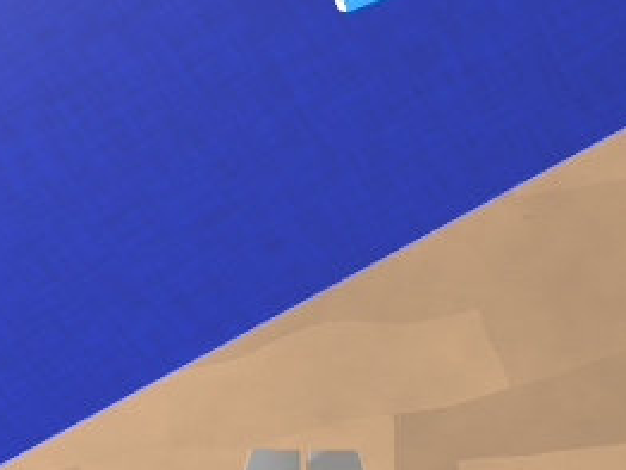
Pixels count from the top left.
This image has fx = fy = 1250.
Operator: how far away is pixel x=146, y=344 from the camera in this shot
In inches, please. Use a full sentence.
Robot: In camera coordinates, pixel x=146, y=344 has a depth of 16.7 in.
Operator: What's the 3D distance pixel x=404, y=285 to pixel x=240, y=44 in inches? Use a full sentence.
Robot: The straight-line distance between pixel x=404, y=285 and pixel x=240, y=44 is 3.9 in.
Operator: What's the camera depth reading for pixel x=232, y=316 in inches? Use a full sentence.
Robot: The camera is separated from pixel x=232, y=316 by 16.5 in.
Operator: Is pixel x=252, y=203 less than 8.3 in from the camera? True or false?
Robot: false
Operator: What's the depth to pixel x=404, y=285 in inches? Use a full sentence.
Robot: From the lens, pixel x=404, y=285 is about 16.4 in away.
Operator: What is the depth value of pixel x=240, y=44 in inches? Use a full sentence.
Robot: Pixel x=240, y=44 has a depth from the camera of 14.9 in.
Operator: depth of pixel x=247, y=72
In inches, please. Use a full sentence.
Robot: The photo places pixel x=247, y=72 at a depth of 15.1 in.
